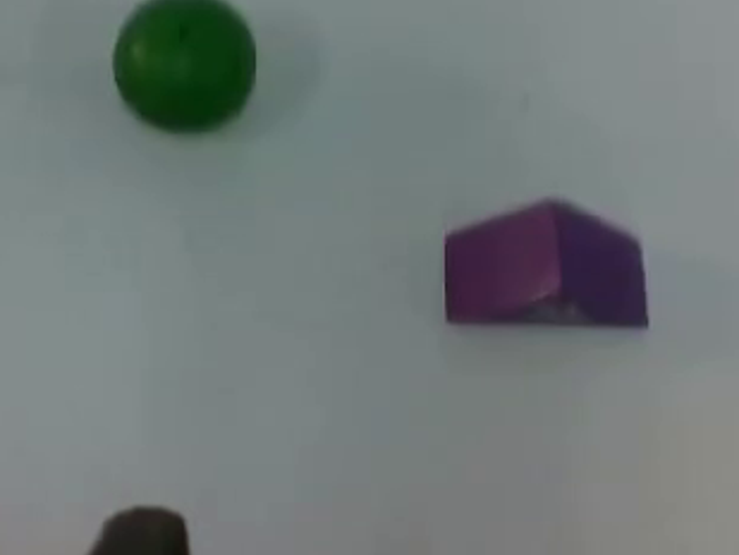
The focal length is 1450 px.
<question>Checking: how far is the surface at <163, 144> from my camera right now?</question>
<answer>~45.9 cm</answer>
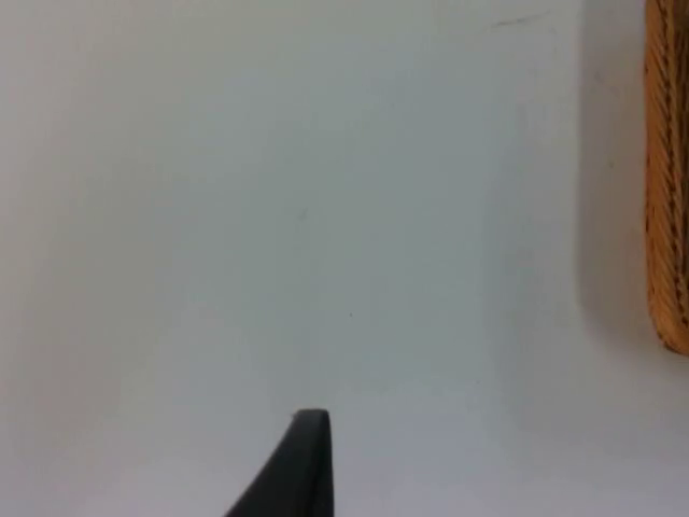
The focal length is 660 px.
<question>Checking: how far is the surface at <233, 231> from my camera right now?</question>
<answer>~42.4 cm</answer>
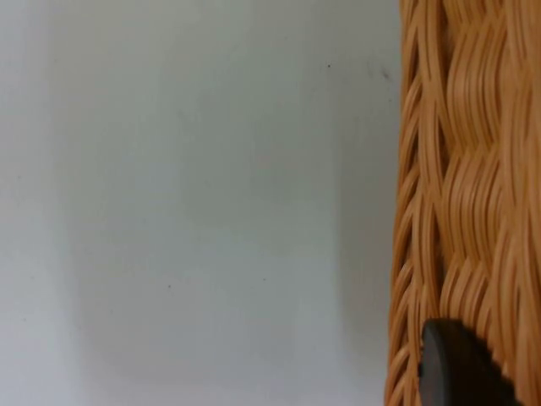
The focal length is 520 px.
<question>Checking: how far is the surface at <162, 68> from my camera right now?</question>
<answer>~22.6 cm</answer>
